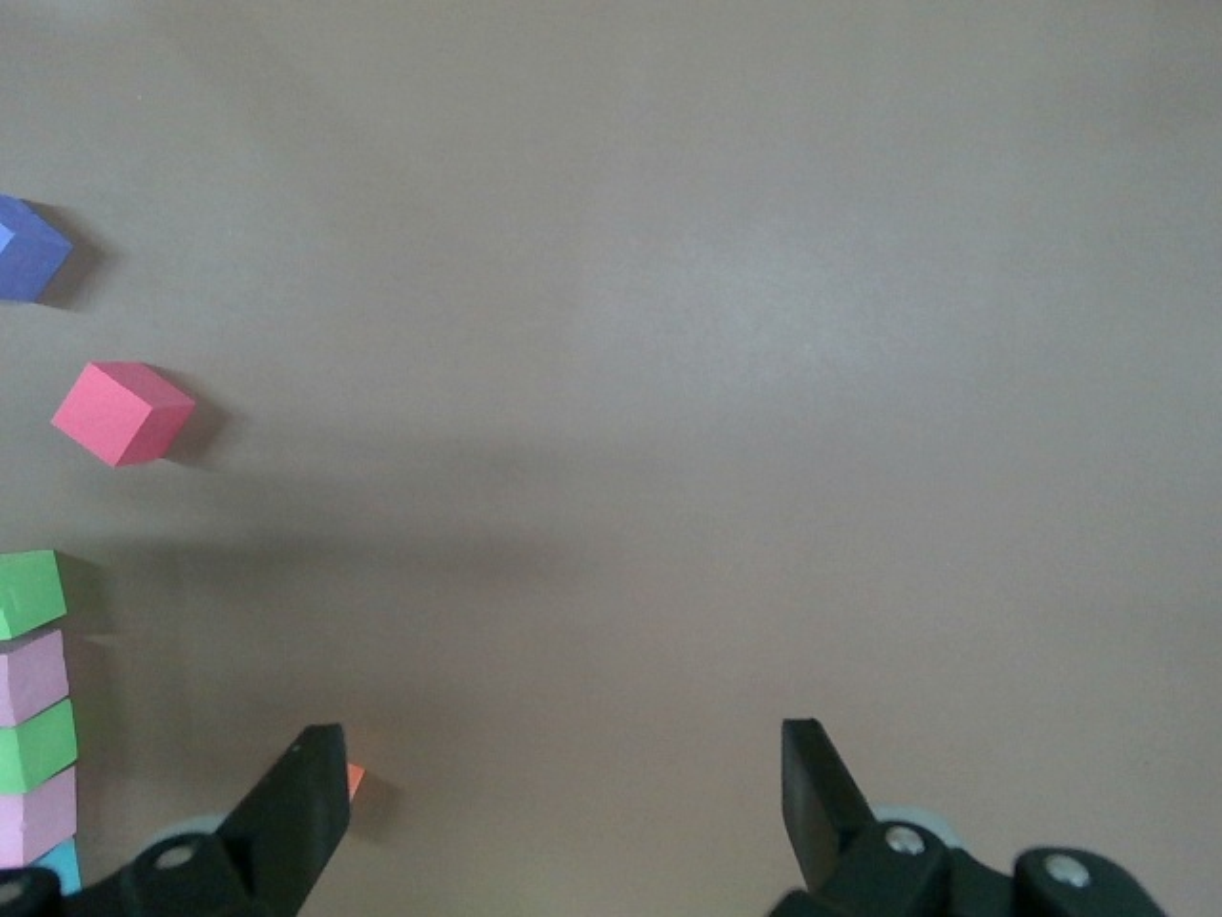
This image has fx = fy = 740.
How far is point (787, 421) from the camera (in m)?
0.618
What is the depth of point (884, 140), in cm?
58.5
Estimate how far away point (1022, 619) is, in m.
0.634
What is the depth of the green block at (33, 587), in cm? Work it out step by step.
Real size: about 6.5 cm
Endpoints: (33, 551), (33, 627)
Size in pixels = 627 - 551 = 76 px
Depth = focal length * real size / size in pixels = 740 * 6.5 / 76 = 63.3 cm
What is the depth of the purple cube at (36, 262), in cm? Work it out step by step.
Real size: about 7.1 cm
Endpoints: (36, 213), (36, 300)
Size in pixels = 300 - 213 = 87 px
Depth = focal length * real size / size in pixels = 740 * 7.1 / 87 = 60.4 cm
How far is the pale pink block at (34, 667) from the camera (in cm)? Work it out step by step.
Real size: about 6.9 cm
Endpoints: (34, 631), (34, 713)
Size in pixels = 713 - 631 = 82 px
Depth = focal length * real size / size in pixels = 740 * 6.9 / 82 = 62.3 cm
